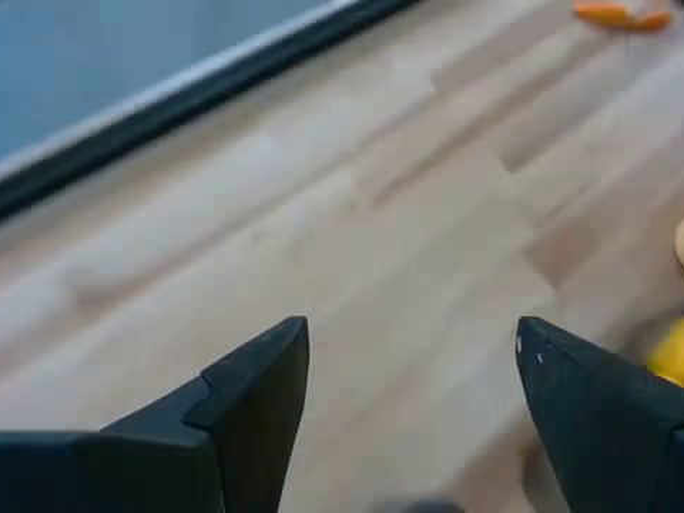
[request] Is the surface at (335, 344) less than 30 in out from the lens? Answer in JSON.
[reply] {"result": true}
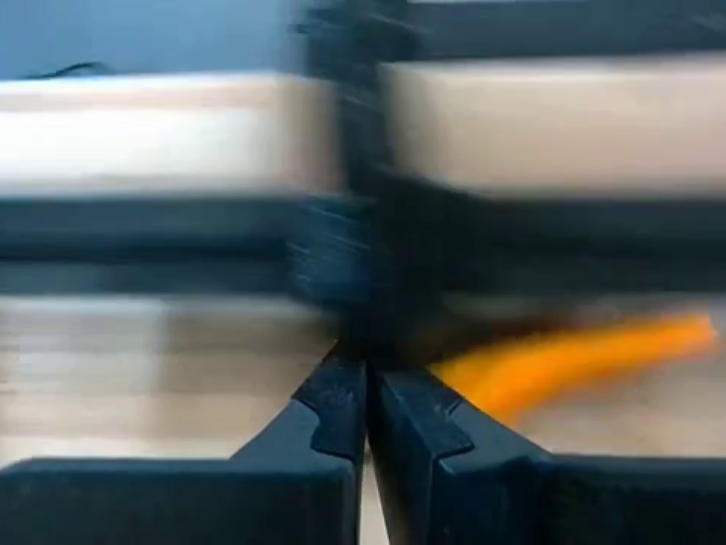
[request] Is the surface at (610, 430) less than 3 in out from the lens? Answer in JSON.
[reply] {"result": false}
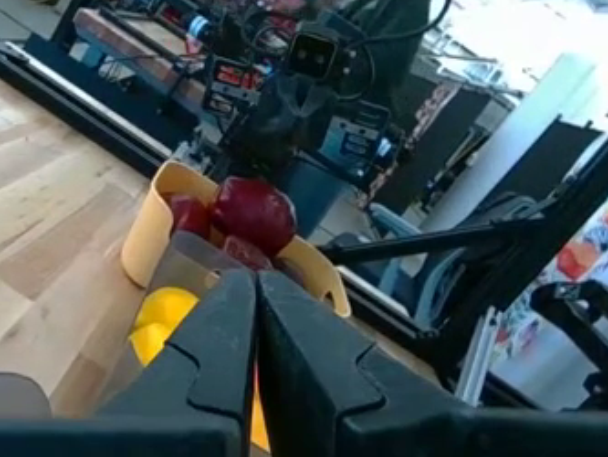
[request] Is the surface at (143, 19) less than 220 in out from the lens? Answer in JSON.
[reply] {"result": true}
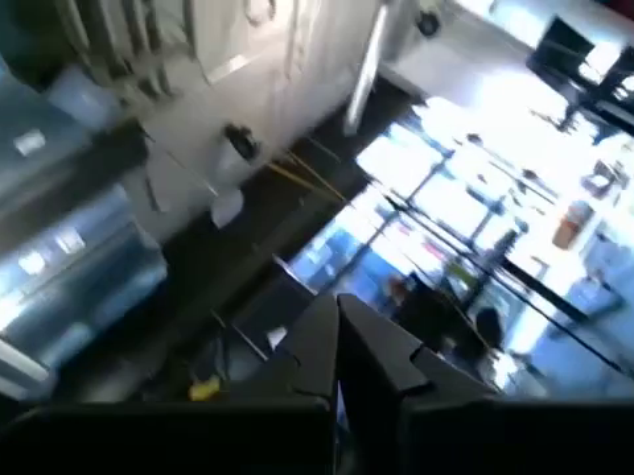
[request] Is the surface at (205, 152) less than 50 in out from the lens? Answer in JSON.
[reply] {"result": false}
